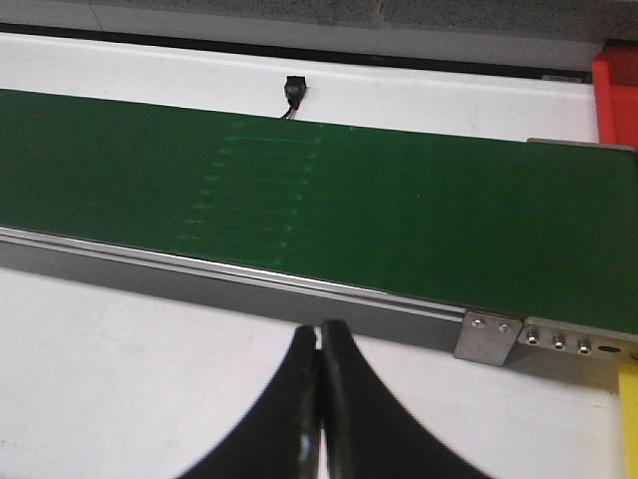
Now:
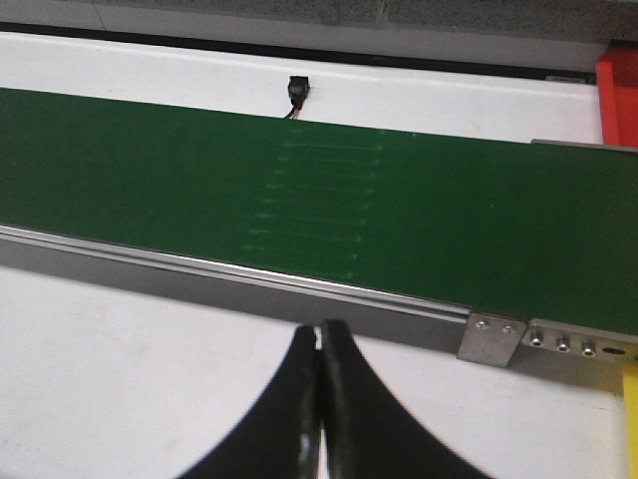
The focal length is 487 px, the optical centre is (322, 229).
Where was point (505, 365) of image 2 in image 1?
[502, 364]
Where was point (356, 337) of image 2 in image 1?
[355, 337]
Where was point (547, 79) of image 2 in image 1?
[544, 78]
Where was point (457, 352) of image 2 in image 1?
[453, 351]
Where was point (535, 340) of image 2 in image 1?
[531, 339]
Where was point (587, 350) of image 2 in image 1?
[583, 348]
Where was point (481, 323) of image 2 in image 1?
[478, 322]
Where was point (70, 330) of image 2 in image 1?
[67, 331]
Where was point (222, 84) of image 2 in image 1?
[219, 84]
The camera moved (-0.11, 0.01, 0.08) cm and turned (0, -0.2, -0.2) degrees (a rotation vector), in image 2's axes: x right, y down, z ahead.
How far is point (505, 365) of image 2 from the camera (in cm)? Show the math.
Match in image 1: (502, 364)
Lens distortion: small
Without the rotation = (502, 364) rotated by (0, 0.2, 0.2) degrees = (503, 365)
Disparity in x = 503 − 505 = -2 px, too small to triangulate
Depth by eye ≈ 33.5 cm
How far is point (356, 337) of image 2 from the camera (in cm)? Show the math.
Match in image 1: (355, 337)
Lens distortion: small
Without the rotation = (355, 337) rotated by (0, 0.2, 0.2) degrees = (356, 337)
Disparity in x = 356 − 356 = 0 px, too small to triangulate
Depth by eye ≈ 36.3 cm
